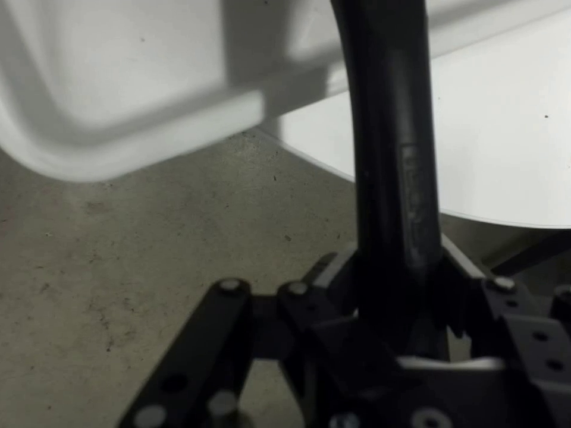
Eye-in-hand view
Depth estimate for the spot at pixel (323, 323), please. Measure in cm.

10.4 cm

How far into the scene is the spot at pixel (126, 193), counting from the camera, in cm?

88.1 cm

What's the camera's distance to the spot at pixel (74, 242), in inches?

34.5 in

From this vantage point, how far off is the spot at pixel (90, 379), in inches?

37.4 in

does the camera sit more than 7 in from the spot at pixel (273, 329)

No

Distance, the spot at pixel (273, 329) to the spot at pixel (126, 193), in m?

0.837 m

